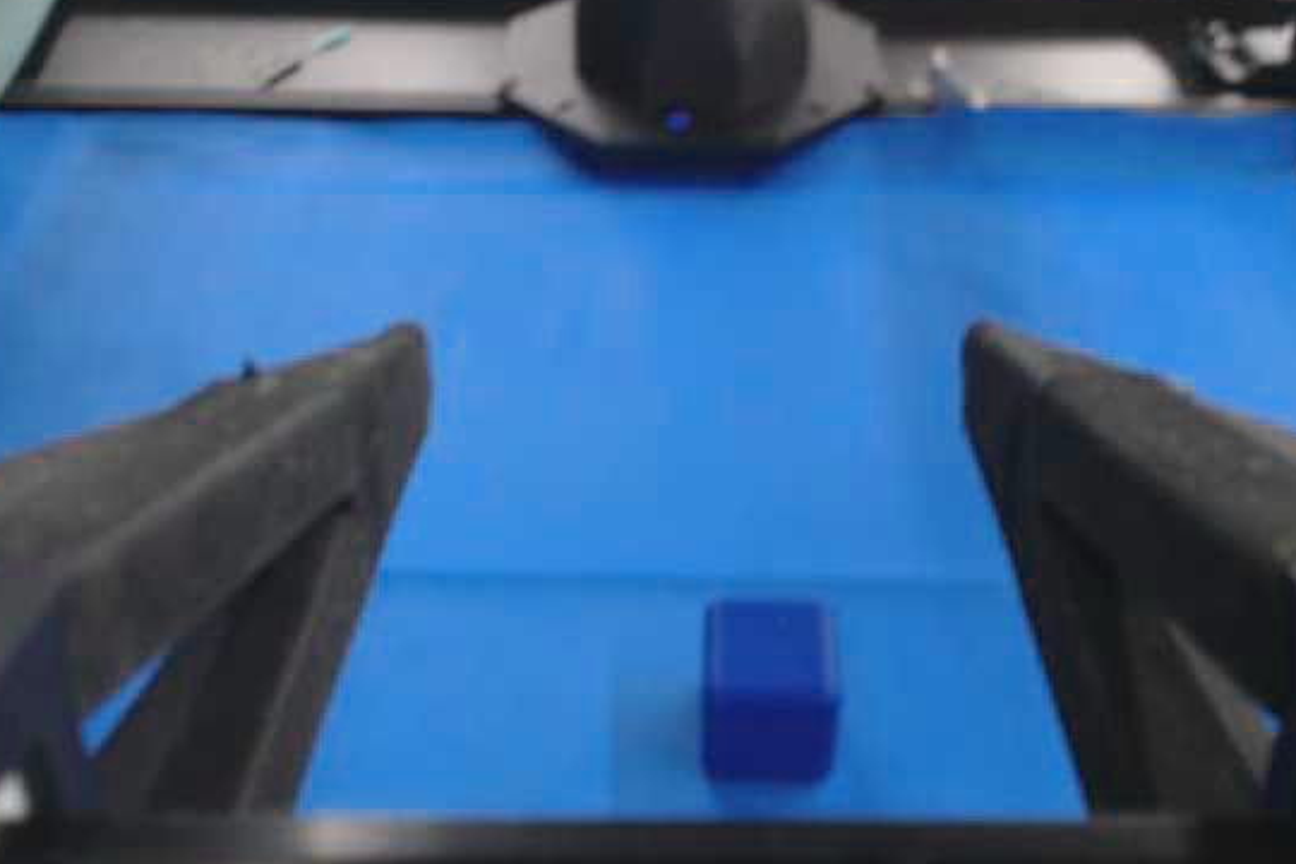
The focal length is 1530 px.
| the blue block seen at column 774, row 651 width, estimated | 3.8 centimeters |
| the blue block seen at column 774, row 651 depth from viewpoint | 44.1 centimeters |
